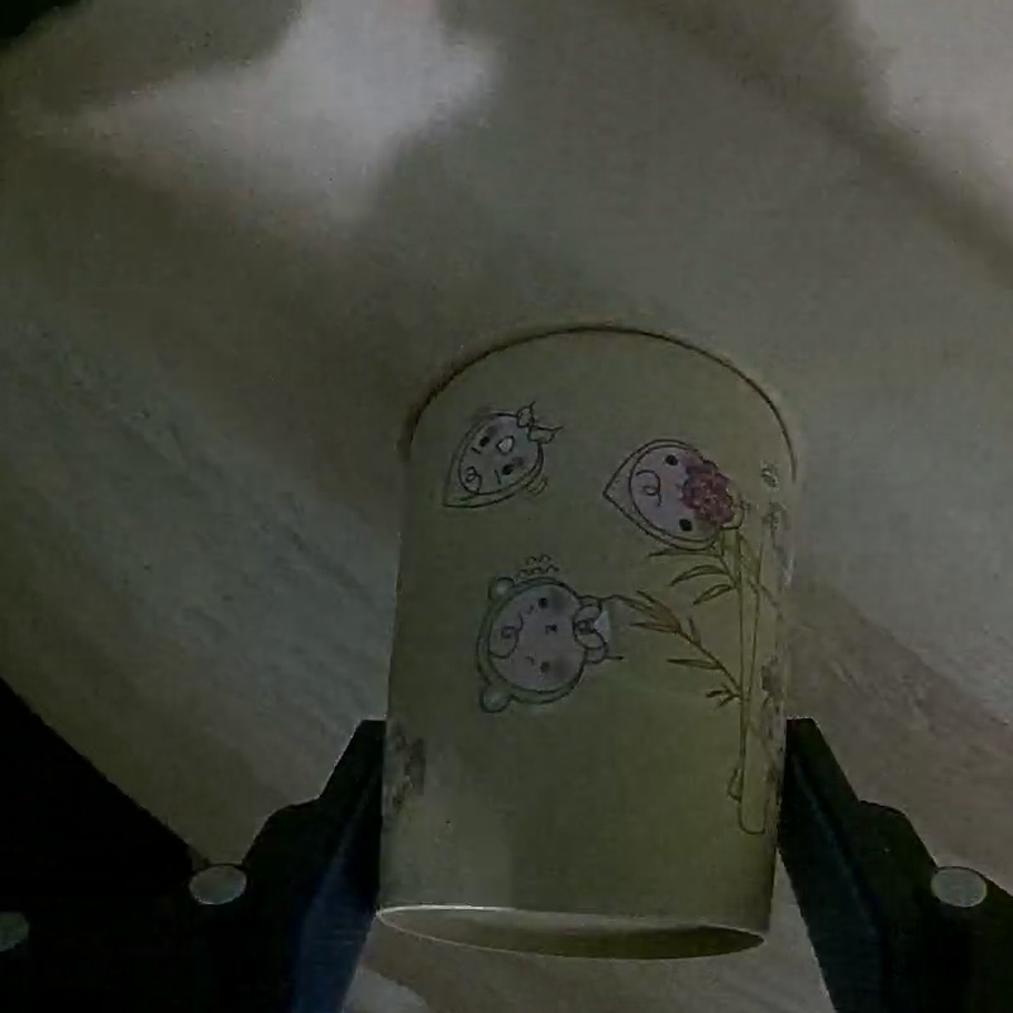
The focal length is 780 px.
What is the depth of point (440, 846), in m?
0.085
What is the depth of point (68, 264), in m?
0.162
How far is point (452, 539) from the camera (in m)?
0.101
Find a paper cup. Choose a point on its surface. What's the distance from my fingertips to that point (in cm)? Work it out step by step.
Where the fingertips would meet: at (594, 747), depth ~ 12.9 cm
Paper cup: at (586, 705), depth ~ 8.7 cm
Forward = object depth - fingertip depth = 8.7 - 12.9 = -4.2 cm
Right of the fingertips ~ -0.1 cm
Down from the fingertips ~ -1.7 cm
Total distance = sqrt(forward**2 + right**2 + down**2) = sqrt((-4.2)**2 + (-0.1)**2 + (-1.7)**2) = 4.5 cm
